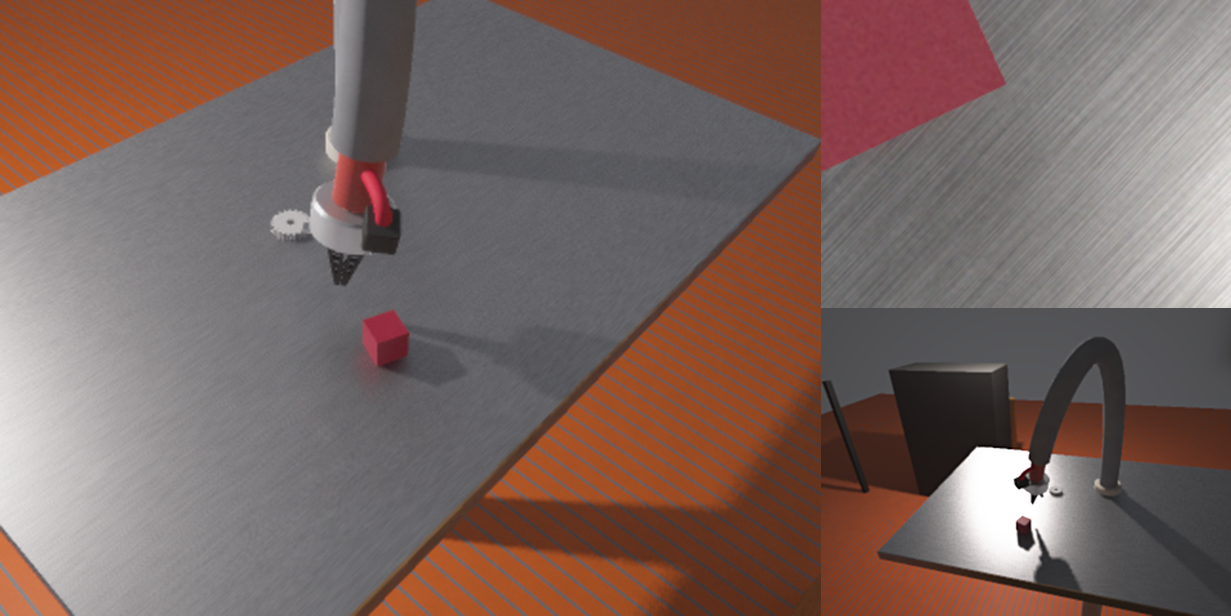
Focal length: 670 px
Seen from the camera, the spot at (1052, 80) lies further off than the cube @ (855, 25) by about 4 centimeters.
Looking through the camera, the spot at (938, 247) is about 14 centimeters away.
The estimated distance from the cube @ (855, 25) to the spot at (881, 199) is 5 centimeters.
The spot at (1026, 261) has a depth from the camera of 15 centimeters.
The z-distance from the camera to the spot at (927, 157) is 14 centimeters.
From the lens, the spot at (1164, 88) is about 14 centimeters away.
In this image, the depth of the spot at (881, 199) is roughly 14 centimeters.
